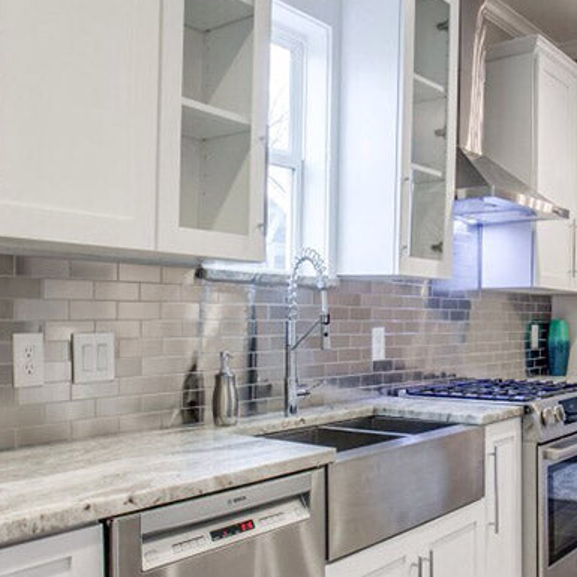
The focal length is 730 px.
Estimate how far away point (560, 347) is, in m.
4.37
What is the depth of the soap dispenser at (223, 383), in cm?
220.9
